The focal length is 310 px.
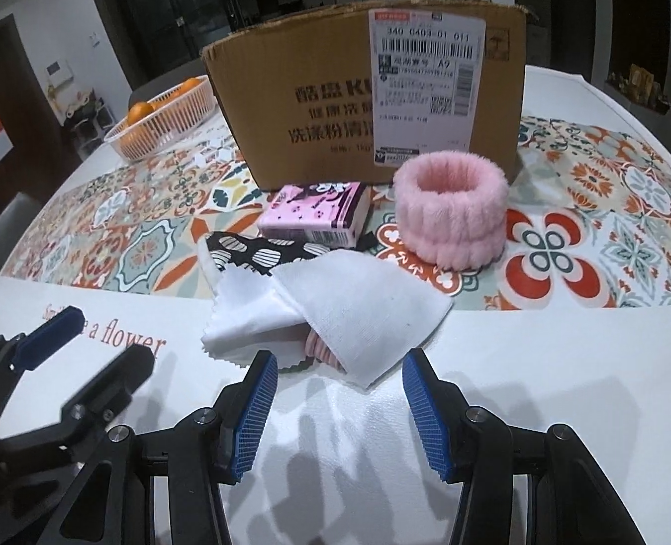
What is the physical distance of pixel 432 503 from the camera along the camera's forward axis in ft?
0.36

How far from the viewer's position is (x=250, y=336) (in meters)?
0.14

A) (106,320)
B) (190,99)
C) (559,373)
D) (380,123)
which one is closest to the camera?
(559,373)

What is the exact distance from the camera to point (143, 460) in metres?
0.06

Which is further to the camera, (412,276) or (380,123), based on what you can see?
(380,123)

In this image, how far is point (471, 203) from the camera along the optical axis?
154mm

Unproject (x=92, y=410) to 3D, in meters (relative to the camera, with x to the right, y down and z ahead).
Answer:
(-0.091, 0.051, 0.079)

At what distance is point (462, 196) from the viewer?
0.517ft

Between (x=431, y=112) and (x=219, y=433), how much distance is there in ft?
0.72

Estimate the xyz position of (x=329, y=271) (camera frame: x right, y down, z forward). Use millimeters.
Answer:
(-3, -1, 168)

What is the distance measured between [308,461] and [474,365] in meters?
0.10

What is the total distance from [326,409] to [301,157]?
7.63 inches

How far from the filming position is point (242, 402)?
8.5 centimetres

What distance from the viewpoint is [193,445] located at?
0.208 feet

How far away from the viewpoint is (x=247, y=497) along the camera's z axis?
0.416ft

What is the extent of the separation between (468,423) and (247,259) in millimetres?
147

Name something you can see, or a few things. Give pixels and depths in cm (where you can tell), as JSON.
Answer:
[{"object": "fluffy pink band", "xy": [451, 212]}, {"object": "pink tissue pack", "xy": [315, 217], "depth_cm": 20.1}, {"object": "black patterned cloth", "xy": [255, 249], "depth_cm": 19.1}, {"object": "open cardboard box", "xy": [364, 92], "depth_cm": 18.7}, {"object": "white cloth", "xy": [364, 316], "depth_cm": 14.8}]

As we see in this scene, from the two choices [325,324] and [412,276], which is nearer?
[325,324]
